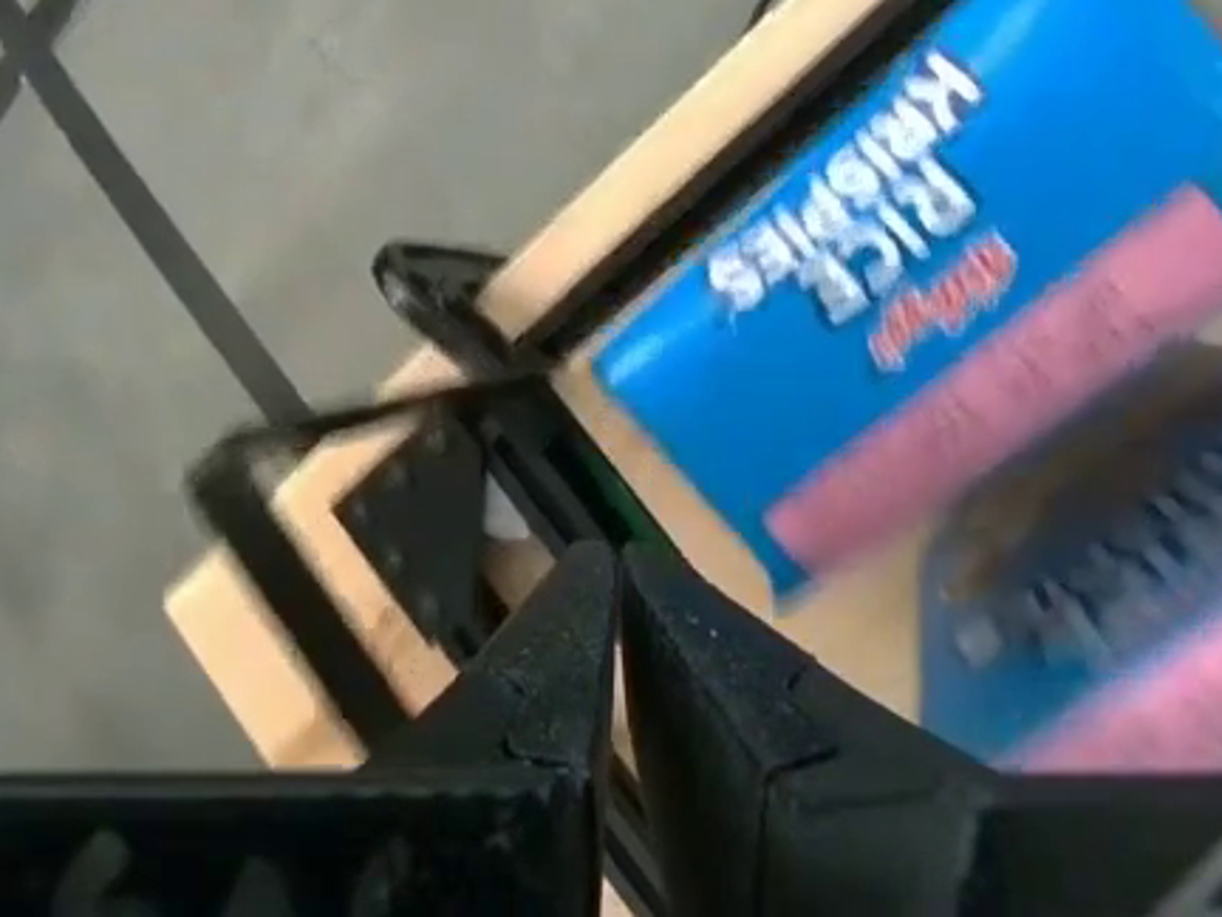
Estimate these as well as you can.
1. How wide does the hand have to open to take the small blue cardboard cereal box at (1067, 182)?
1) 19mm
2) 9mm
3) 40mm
3
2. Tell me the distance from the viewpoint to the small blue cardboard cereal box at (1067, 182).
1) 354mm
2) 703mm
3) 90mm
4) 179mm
3
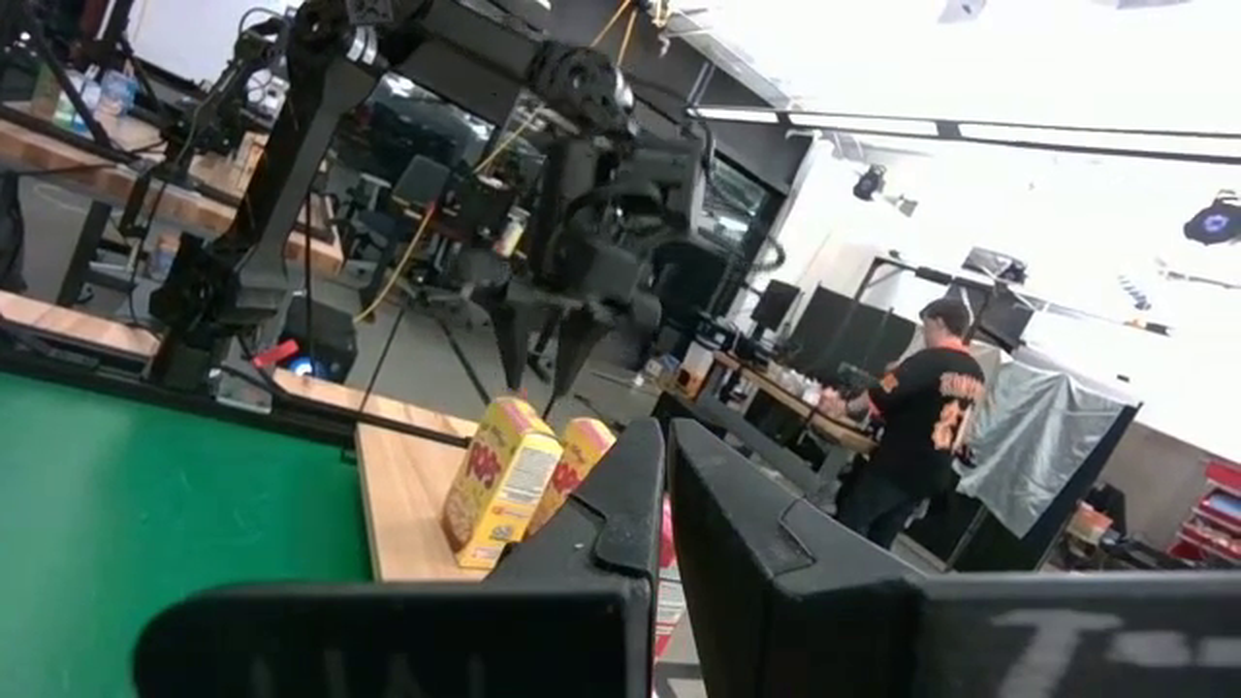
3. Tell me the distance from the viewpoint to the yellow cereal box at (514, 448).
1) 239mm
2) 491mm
2
